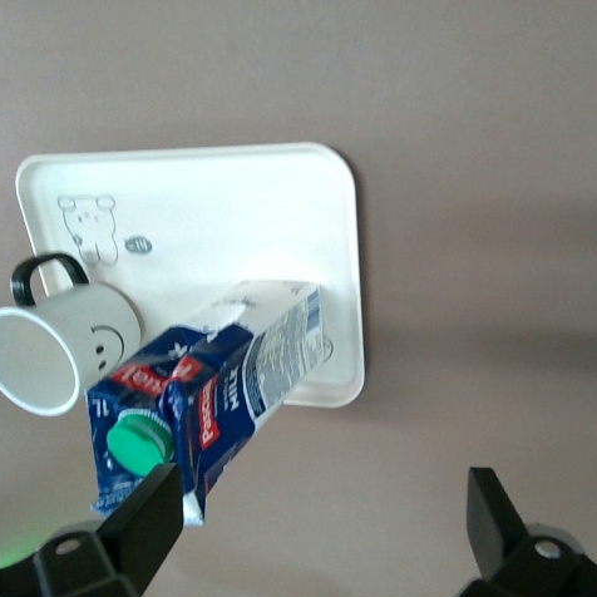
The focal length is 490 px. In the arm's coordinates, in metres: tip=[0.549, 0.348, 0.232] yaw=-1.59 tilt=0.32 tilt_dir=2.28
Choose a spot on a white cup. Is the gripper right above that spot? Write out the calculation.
White cup: pixel (45, 350)
Where the gripper would land: (417, 283)
Gap right in the picture: about -0.330 m
Gap up in the picture: about -0.068 m
Picture right, in the arm's axes = (cos(yaw), sin(yaw)) = (cos(-1.59), sin(-1.59)) = (-0.019, -1.000)
Picture up, in the arm's axes = (-sin(yaw), cos(yaw)) = (1.000, -0.019)
Move = gap right * picture right + gap up * picture up = -0.330 * (-0.019, -1.000) + (-0.068) * (1.000, -0.019) = (-0.062, 0.331) m
Goal = tip + move = (0.549, 0.348) + (-0.062, 0.331) = (0.487, 0.679) m
Length of the move = sqrt((-0.062)^2 + 0.331^2) = 0.337 m
Lined up (within 0.02 m)? 0.337 >= 0.02, so no
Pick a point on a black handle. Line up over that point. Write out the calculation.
Black handle: pixel (23, 275)
Where the gripper would land: (417, 283)
Gap right in the picture: about -0.303 m
Gap up in the picture: about 0.011 m
Picture right, in the arm's axes = (cos(yaw), sin(yaw)) = (cos(-1.59), sin(-1.59)) = (-0.019, -1.000)
Picture up, in the arm's axes = (-sin(yaw), cos(yaw)) = (1.000, -0.019)
Move = gap right * picture right + gap up * picture up = -0.303 * (-0.019, -1.000) + 0.011 * (1.000, -0.019) = (0.017, 0.303) m
Goal = tip + move = (0.549, 0.348) + (0.017, 0.303) = (0.566, 0.651) m
Length of the move = sqrt(0.017^2 + 0.303^2) = 0.303 m
Lined up already (within 0.02 m)? 0.303 >= 0.02, so no
